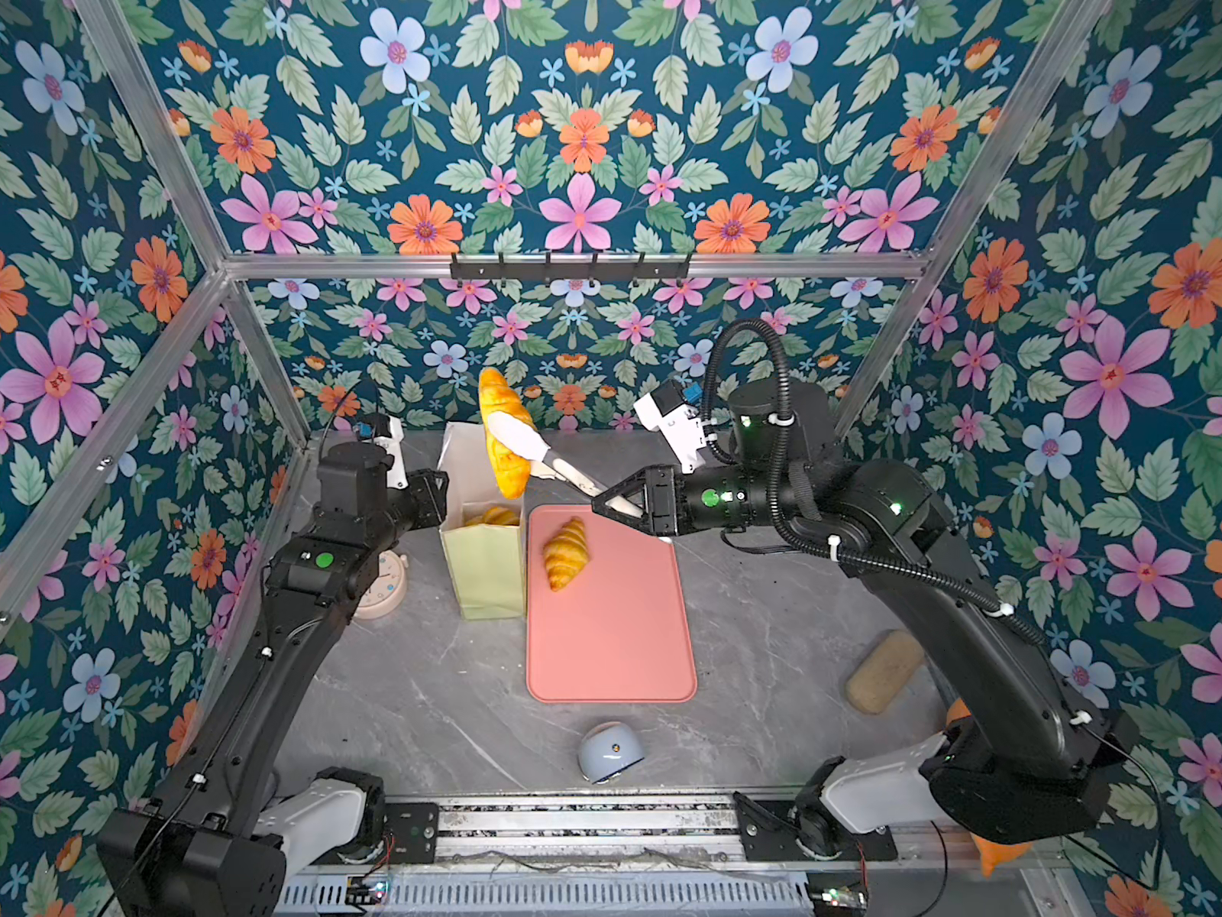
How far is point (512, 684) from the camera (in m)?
0.890
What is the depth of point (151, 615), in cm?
83.0
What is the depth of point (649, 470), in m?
0.519
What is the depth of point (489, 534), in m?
0.763
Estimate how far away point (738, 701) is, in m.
0.874
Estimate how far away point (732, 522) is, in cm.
49.7
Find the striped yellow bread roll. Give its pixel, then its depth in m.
(496, 515), 0.949 m
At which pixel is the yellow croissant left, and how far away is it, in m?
(566, 551), 0.985 m
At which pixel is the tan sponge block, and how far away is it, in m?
(868, 687), 0.864 m
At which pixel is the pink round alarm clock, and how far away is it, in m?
(383, 598), 0.951 m
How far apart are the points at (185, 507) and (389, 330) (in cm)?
46.8
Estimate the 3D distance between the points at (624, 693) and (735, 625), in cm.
23.3
